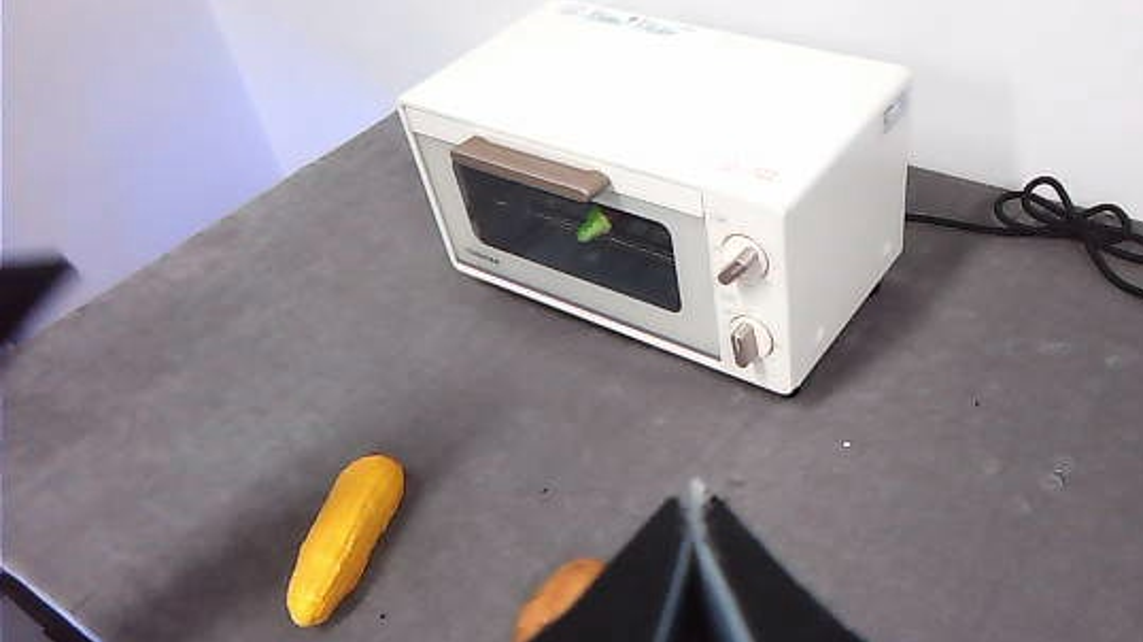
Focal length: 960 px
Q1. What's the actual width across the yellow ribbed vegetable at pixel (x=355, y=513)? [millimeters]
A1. 43mm

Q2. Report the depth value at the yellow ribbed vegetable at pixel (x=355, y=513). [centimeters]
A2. 67.2cm

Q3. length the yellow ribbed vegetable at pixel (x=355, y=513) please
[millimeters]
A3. 128mm

